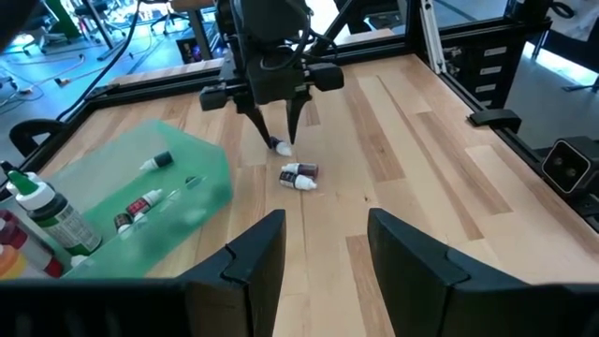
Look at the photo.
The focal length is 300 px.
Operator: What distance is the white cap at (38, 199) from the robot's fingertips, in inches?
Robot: 13.2
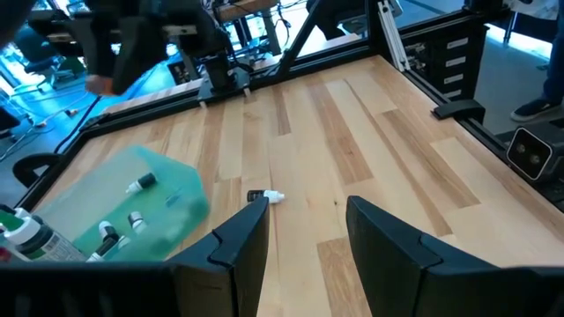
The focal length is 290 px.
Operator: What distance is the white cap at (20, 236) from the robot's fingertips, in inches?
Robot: 14.0
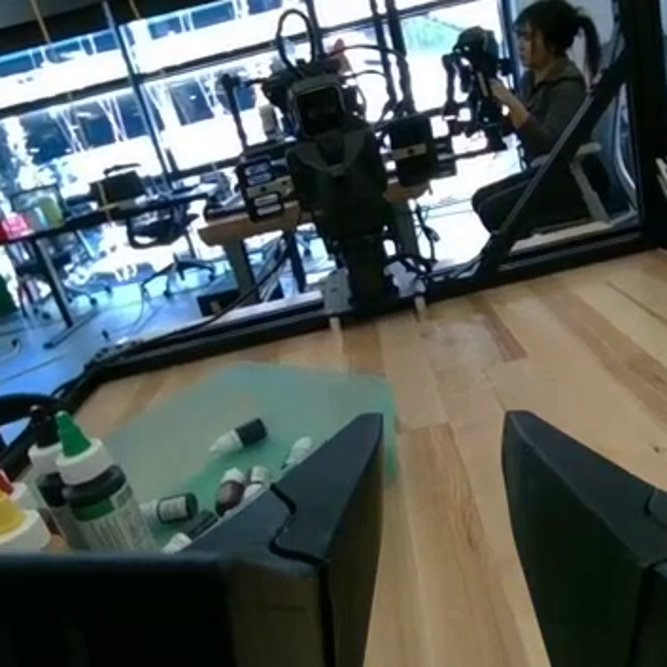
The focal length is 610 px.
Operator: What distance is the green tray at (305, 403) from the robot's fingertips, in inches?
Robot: 15.3
